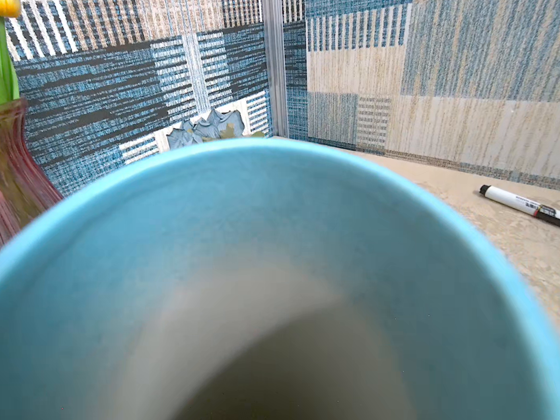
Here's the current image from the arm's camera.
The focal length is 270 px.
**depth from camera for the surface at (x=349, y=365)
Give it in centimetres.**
about 8.1 cm

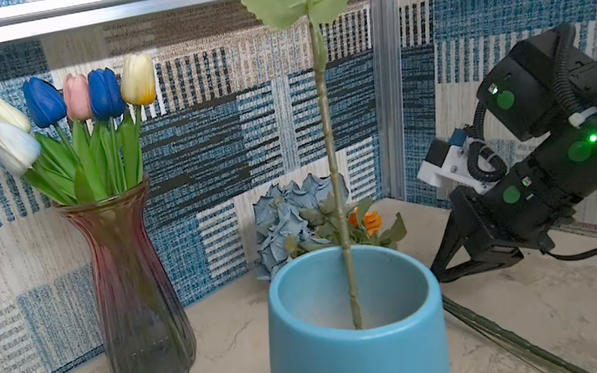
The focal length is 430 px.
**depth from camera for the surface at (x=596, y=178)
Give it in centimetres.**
about 40.9 cm

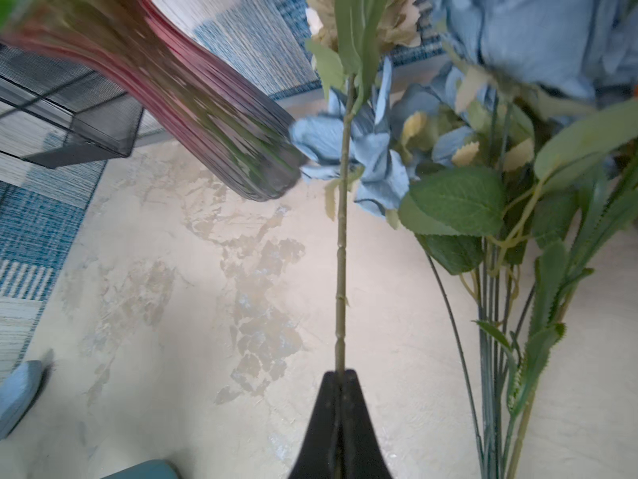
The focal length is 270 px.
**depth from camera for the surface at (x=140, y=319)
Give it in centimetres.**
about 40.8 cm

